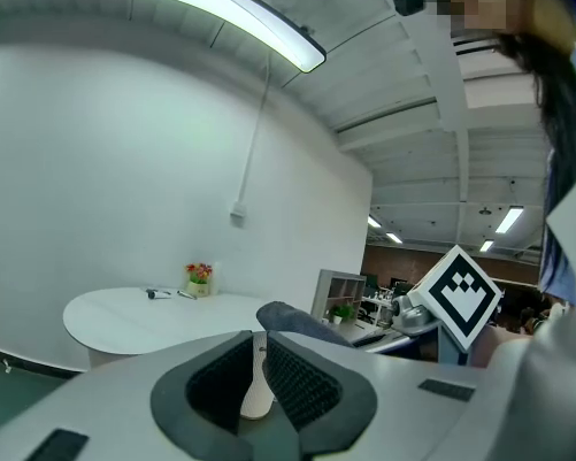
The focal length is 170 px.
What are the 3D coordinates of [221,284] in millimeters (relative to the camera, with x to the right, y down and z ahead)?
(-446, 367, 1079)

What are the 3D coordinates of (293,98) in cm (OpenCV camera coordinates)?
(9.4, -128.4, 150.2)

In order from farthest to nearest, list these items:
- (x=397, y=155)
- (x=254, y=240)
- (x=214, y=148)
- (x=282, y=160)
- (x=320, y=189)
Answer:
(x=397, y=155)
(x=320, y=189)
(x=282, y=160)
(x=254, y=240)
(x=214, y=148)

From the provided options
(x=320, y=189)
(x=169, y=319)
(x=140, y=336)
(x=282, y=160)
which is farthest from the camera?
(x=320, y=189)

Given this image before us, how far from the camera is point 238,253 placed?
1.164 metres

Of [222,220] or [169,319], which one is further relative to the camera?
[222,220]

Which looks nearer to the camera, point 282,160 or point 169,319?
point 169,319

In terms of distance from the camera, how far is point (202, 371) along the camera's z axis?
5.4cm

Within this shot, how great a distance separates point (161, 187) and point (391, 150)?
2459 mm

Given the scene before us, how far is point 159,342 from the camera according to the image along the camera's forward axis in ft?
1.255

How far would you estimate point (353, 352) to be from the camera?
0.256 ft

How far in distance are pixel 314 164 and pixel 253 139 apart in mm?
676

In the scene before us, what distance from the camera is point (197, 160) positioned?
966mm

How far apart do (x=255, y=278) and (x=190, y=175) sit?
859 millimetres

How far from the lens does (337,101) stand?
1.480 meters

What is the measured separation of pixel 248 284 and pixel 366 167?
7.477 ft

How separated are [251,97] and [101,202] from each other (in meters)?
1.298

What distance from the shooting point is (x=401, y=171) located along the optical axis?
236.7 centimetres

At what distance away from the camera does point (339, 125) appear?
180.6 cm

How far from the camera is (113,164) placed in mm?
641

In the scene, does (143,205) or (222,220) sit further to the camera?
(222,220)

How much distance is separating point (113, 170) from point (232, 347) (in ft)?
3.755

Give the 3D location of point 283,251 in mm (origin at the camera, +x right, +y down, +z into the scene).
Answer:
(-36, 171, 1431)
